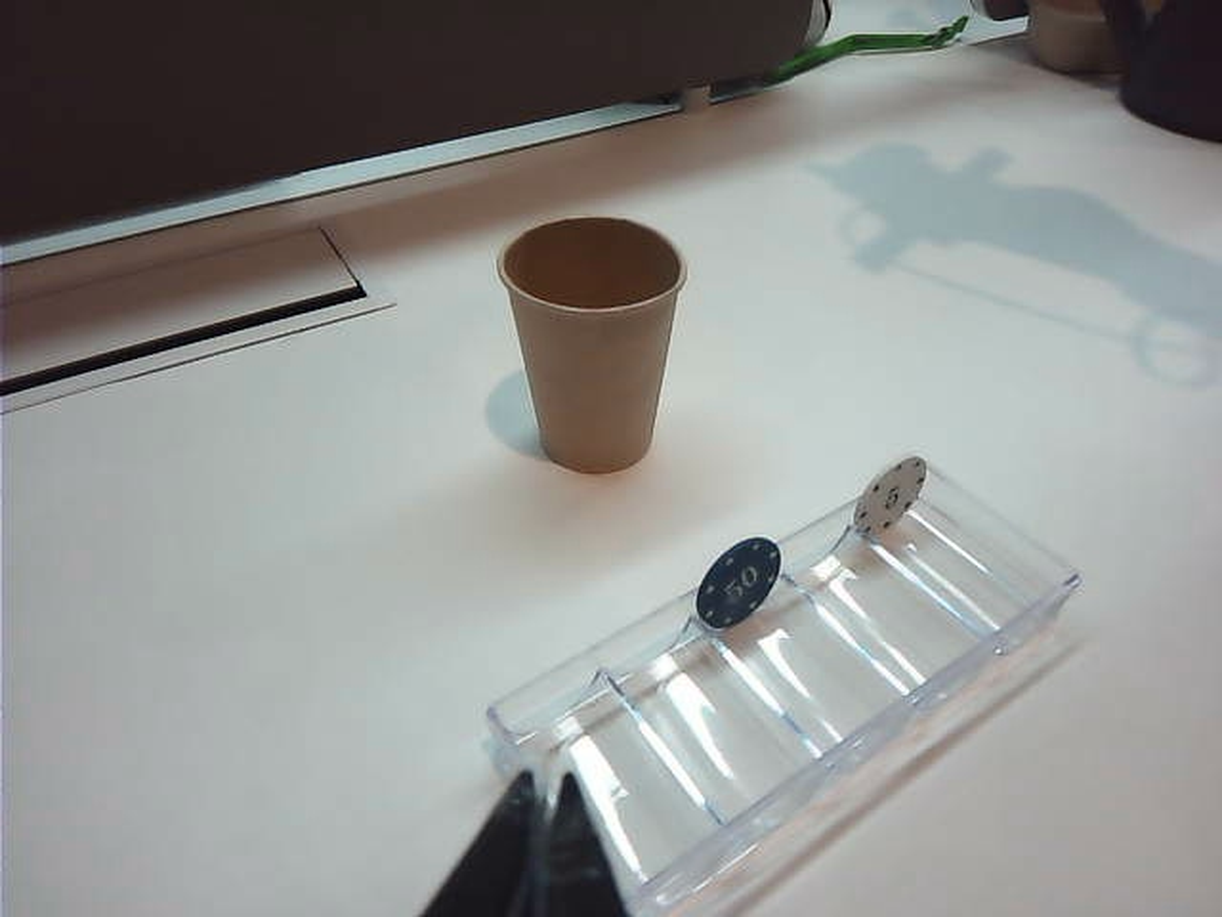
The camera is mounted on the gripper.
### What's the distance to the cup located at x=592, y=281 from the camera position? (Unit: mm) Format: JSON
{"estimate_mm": 379}

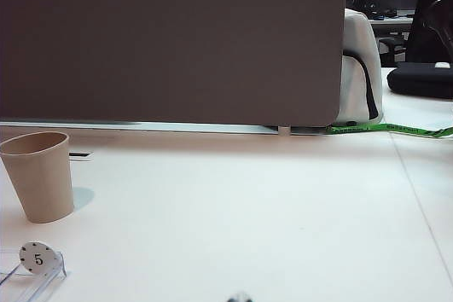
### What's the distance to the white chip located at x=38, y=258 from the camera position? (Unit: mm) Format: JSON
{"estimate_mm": 367}

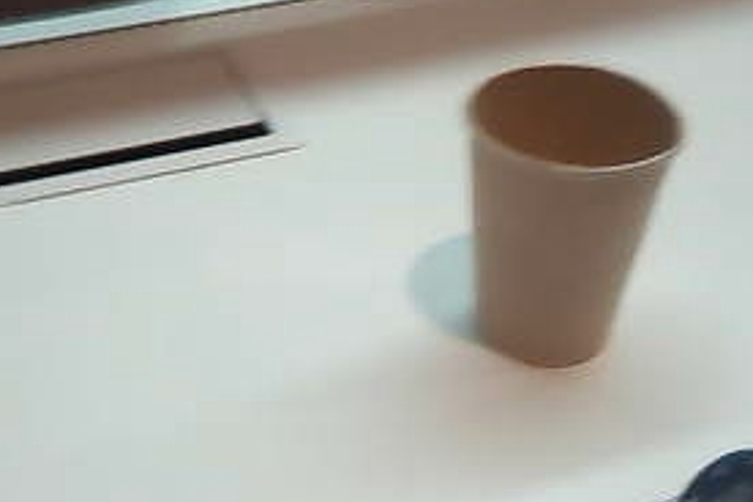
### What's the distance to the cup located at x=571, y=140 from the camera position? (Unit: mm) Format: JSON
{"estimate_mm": 463}

